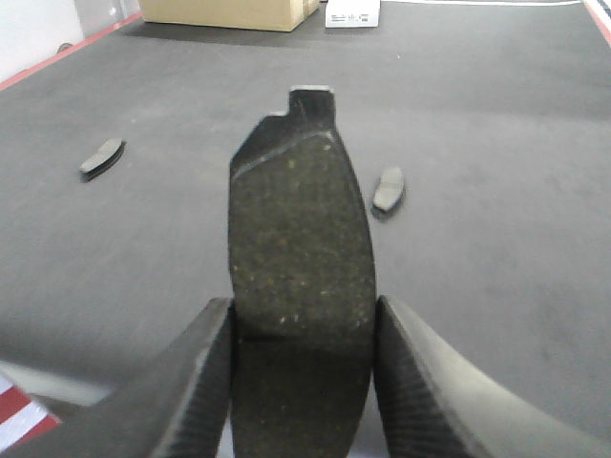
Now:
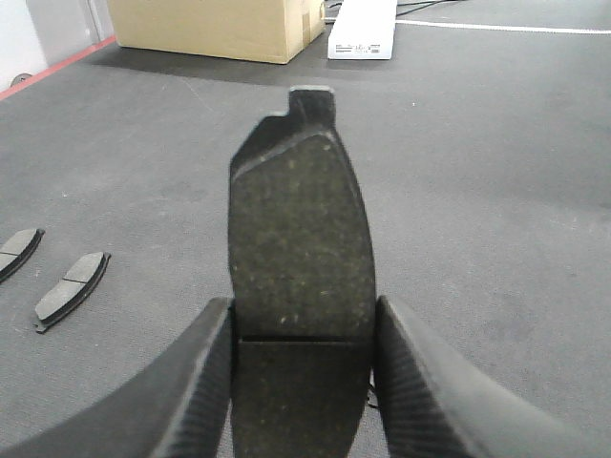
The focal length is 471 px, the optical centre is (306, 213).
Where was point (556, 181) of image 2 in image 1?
[506, 101]
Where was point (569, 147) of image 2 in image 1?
[517, 80]
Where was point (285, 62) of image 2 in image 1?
[290, 30]
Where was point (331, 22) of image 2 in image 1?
[325, 1]
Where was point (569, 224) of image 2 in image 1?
[514, 124]
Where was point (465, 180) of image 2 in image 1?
[439, 103]
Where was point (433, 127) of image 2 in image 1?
[415, 71]
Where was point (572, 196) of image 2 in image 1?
[517, 109]
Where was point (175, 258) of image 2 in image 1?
[230, 153]
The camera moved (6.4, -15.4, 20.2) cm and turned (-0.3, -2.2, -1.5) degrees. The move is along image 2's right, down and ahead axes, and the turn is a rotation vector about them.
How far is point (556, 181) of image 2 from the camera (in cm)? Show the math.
Same point in image 1: (506, 101)
Lens distortion: small
Corrected for the turn = (506, 101) rotated by (0.3, 2.2, 1.5) degrees = (531, 102)
Shift in y = 102 - 181 = -79 px
Pixels from centre = 102 - 213 = -111 px
Depth = (focal length * move down - pixels from centre * move ahead) / shift = (471 * (-15.4) - (-111) * 20.2) / (-79) = (-7253.4 - (-2242.2)) / (-79) = -5011.2 / (-79) = 63.4 cm
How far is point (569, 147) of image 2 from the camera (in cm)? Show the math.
Same point in image 1: (517, 80)
Lens distortion: small
Corrected for the turn = (517, 80) rotated by (0.3, 2.2, 1.5) degrees = (543, 81)
Shift in y = 81 - 147 = -66 px
Pixels from centre = 81 - 213 = -132 px
Depth = (focal length * move down - pixels from centre * move ahead) / shift = (471 * (-15.4) - (-132) * 20.2) / (-66) = (-7253.4 - (-2666.4)) / (-66) = -4587 / (-66) = 69.5 cm
